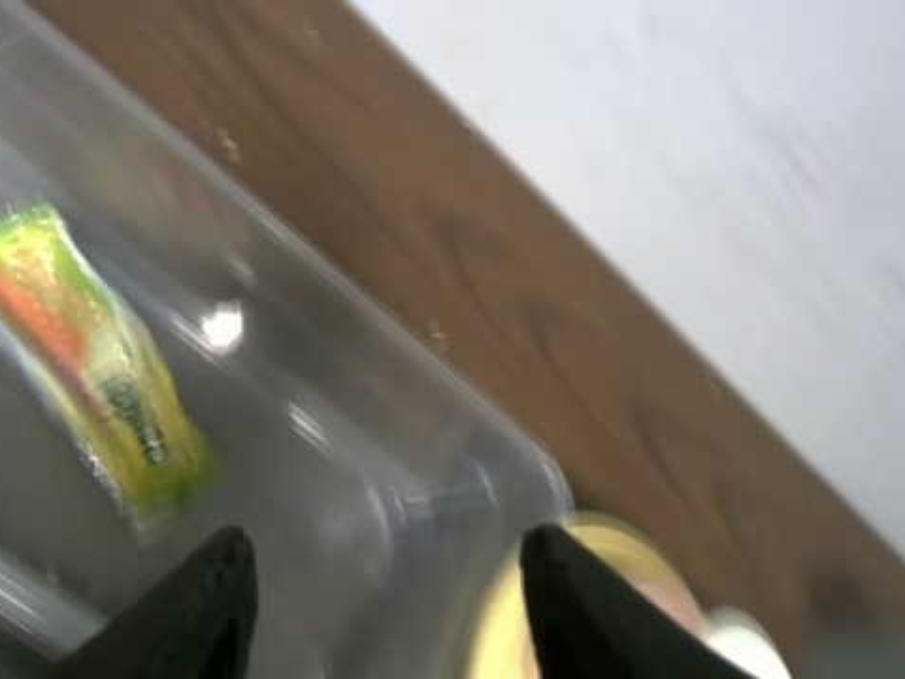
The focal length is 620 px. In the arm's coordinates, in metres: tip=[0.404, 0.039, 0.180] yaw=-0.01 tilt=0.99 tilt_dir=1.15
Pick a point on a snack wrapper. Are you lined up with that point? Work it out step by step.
Snack wrapper: pixel (12, 266)
Where the gripper would land if lowered straight down: (141, 587)
Error right in the image ≈ -0.070 m
Error up in the image ≈ 0.114 m
Image right, in the arm's axes = (cos(yaw), sin(yaw)) = (cos(-0.01), sin(-0.01)) = (1.000, -0.010)
Image up, in the arm's axes = (-sin(yaw), cos(yaw)) = (0.010, 1.000)
Move = error right · image right + error up · image up = -0.070 · (1.000, -0.010) + 0.114 · (0.010, 1.000) = (-0.069, 0.115) m
Target = tip + move = (0.404, 0.039) + (-0.069, 0.115) = (0.335, 0.154) m
Distance to move = √((-0.069)² + 0.115²) = 0.134 m
Lined up (within 0.02 m)? 0.134 ≥ 0.02, so no
